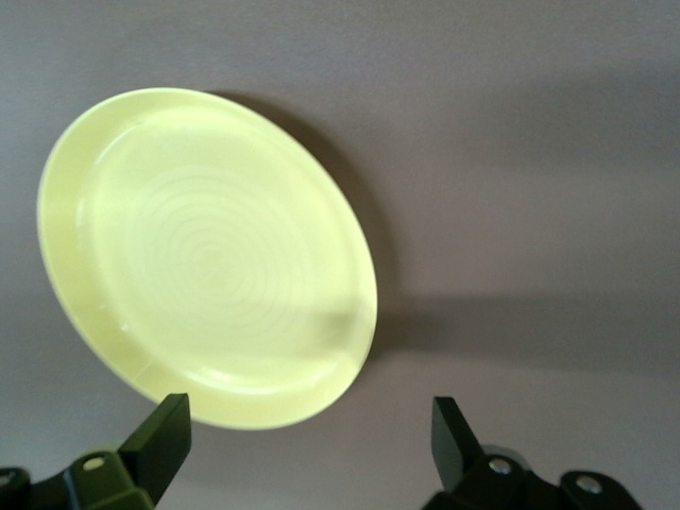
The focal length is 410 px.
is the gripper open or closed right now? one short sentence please the gripper is open.
Which is nearer in depth, the plate at (x=207, y=256) or point (x=567, y=265)? point (x=567, y=265)
Work out how far the plate at (x=207, y=256) is from point (x=287, y=255). Give it in centimeters. 4.5 centimetres
Estimate depth: point (x=287, y=255). Give it in centimeters. 20.0 centimetres
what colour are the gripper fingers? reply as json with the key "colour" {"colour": "black"}
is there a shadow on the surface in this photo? yes, there's a shadow on the surface.
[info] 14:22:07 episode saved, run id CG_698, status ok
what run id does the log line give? the run id is CG_698
which is nearer, point (x=479, y=107) or point (x=44, y=32) point (x=479, y=107)
